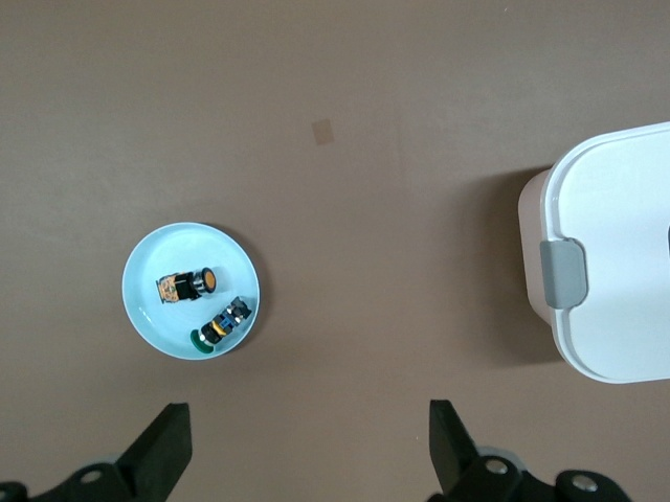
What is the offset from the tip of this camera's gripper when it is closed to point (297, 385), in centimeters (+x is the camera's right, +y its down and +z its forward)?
(-4.6, 11.8, 39.8)

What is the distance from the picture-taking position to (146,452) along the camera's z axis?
116 millimetres

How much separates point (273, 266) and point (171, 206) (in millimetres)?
159

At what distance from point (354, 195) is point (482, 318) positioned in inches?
9.25

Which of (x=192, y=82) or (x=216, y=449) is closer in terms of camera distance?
(x=192, y=82)

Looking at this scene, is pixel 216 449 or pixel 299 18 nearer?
pixel 299 18

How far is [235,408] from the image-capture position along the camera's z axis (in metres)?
0.572

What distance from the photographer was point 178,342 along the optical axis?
1.830 ft

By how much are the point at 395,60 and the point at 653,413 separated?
57.7cm

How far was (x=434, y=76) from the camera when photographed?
0.501 metres

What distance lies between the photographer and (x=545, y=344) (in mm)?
537

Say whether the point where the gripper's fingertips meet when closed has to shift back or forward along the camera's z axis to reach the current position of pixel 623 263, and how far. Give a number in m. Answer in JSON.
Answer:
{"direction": "forward", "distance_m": 0.202}

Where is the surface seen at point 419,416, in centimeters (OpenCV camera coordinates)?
(11.2, 22.3, 55.9)

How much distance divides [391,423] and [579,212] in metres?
0.366

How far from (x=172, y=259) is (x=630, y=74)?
2.050 ft

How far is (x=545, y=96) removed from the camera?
19.57 inches

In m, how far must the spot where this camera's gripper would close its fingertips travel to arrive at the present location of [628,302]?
0.347

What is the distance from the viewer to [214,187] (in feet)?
1.751

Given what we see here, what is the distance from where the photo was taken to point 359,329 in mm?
548

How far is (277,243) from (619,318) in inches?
15.20

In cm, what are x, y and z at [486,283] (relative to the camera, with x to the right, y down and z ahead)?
(19.4, 3.7, 53.1)

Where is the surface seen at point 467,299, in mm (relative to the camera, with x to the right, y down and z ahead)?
(170, 58, 535)

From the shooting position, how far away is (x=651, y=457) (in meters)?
0.548

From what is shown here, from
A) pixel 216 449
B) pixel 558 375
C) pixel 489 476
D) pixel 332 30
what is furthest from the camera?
pixel 216 449

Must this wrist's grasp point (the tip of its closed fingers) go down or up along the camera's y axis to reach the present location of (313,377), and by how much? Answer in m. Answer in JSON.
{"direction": "down", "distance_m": 0.105}

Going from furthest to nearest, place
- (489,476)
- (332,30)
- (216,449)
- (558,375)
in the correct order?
(216,449) > (558,375) > (332,30) > (489,476)
